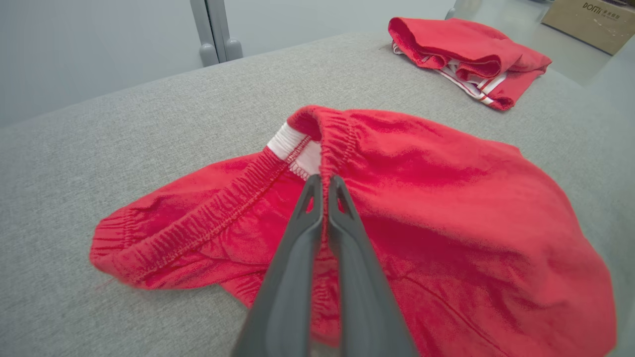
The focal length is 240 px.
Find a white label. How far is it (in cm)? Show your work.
Location: (290, 146)
Opposite edges: (289, 163), (307, 136)
Span in the image = sqrt((307 - 289)^2 + (163 - 136)^2) = 32 px
Actual span: about 2.1 cm
Distance from the camera = focal length * actual span / span in the image = 240 * 2.1 / 32 = 15.8 cm
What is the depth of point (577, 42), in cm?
192.0
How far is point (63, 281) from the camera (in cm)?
13.2
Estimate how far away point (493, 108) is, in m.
0.291
